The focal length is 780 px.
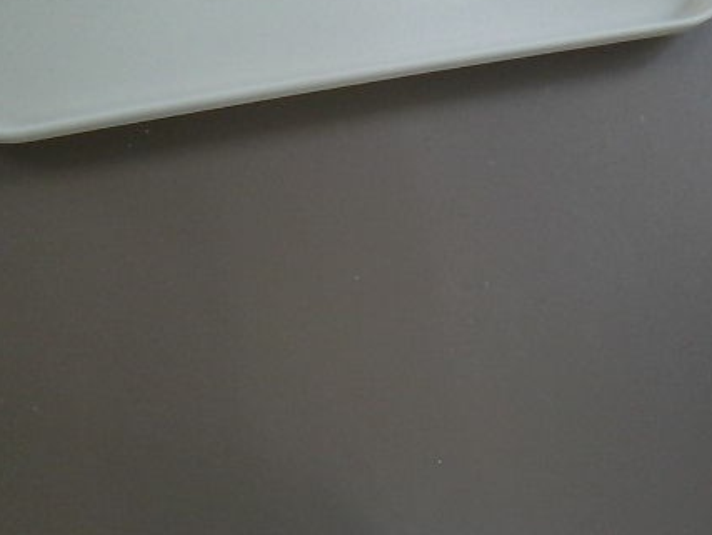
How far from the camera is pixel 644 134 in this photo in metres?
0.294

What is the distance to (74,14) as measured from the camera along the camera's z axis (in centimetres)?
27.7

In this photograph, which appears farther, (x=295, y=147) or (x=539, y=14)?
(x=539, y=14)

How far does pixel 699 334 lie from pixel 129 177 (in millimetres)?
210

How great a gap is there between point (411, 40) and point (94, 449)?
17.8 cm

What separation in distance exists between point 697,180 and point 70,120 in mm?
225

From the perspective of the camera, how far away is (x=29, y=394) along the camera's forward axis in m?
0.249

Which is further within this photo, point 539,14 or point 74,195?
point 539,14

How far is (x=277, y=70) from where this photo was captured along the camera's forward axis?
0.919ft

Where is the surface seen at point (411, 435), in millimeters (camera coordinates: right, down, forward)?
(19, 57, 259)

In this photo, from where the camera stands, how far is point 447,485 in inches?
10.10

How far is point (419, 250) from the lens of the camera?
27.4 centimetres

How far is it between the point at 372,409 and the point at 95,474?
89 millimetres

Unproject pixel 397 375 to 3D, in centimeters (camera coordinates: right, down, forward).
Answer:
(1.4, 3.7, 26.3)

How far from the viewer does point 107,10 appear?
27.8 cm

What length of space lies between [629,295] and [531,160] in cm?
6.2

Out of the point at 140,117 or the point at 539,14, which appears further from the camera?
the point at 539,14

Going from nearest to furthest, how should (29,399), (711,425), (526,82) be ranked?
(29,399)
(711,425)
(526,82)

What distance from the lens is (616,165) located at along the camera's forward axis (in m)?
0.290

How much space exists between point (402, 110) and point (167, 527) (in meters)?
0.163

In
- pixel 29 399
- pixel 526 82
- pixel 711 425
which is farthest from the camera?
pixel 526 82

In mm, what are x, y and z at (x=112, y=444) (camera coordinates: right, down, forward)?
(-76, 56, 249)

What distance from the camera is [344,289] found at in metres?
0.268
